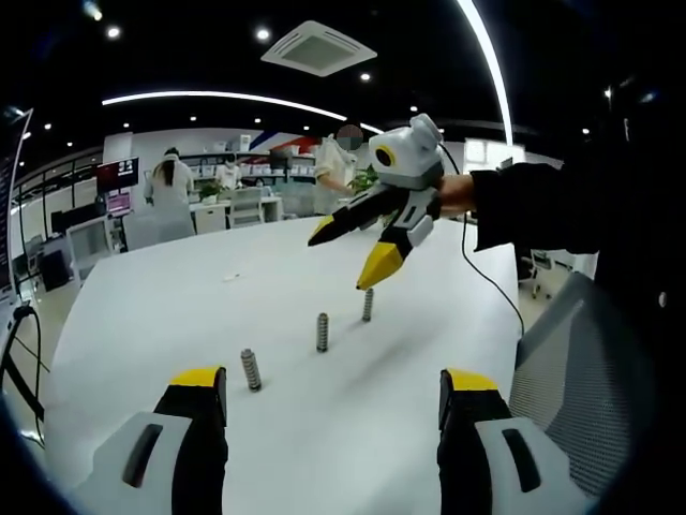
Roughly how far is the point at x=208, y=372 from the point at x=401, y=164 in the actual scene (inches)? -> Somewhere around 9.5 in.
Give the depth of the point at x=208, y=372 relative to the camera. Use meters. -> 0.081 m from the camera.
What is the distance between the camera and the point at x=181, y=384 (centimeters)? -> 6.3 cm.
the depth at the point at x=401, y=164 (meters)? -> I'd say 0.217 m.
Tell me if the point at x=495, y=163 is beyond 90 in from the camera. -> yes
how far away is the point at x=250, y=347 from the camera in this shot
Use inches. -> About 11.5 in from the camera.
